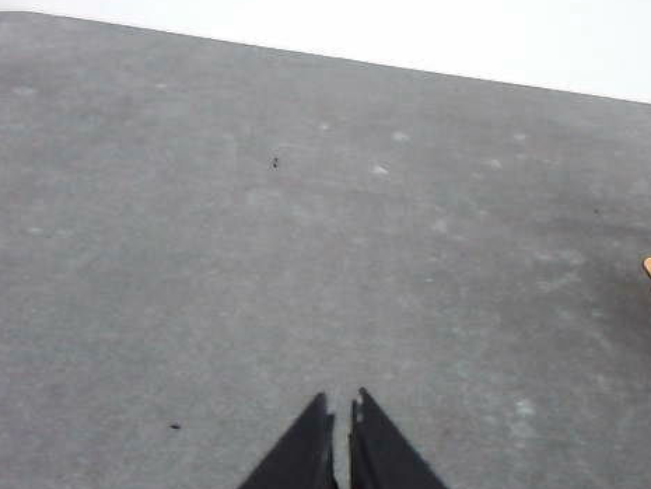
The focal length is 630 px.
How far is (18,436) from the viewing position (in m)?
0.241

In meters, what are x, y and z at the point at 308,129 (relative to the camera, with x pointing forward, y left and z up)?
(0.528, 0.014, 0.095)

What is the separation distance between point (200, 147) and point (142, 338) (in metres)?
0.213

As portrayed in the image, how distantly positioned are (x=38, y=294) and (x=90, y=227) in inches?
2.55

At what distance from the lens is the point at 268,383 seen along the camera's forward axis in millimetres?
279

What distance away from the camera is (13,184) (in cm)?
39.6

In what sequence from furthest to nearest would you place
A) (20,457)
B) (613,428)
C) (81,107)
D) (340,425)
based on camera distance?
1. (81,107)
2. (613,428)
3. (20,457)
4. (340,425)

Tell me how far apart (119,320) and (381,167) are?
24.7 centimetres

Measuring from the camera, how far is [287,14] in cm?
68.5

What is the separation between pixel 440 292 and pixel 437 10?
421mm

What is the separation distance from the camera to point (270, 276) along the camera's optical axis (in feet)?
1.137

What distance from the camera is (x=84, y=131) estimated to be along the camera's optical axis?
47.2cm

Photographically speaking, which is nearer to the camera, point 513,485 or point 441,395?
point 513,485

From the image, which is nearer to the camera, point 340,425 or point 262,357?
point 340,425

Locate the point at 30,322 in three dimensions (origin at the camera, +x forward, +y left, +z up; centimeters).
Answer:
(29.5, 13.5, -3.6)

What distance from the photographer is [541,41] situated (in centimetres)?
67.9

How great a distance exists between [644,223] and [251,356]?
1.045ft

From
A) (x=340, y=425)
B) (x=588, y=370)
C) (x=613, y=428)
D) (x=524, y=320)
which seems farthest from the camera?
(x=524, y=320)

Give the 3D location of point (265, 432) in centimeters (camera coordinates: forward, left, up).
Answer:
(25.6, 2.4, -7.6)

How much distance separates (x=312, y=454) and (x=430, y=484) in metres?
0.019

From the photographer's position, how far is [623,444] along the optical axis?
274 millimetres

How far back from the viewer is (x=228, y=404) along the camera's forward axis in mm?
266

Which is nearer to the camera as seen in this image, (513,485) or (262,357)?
(513,485)
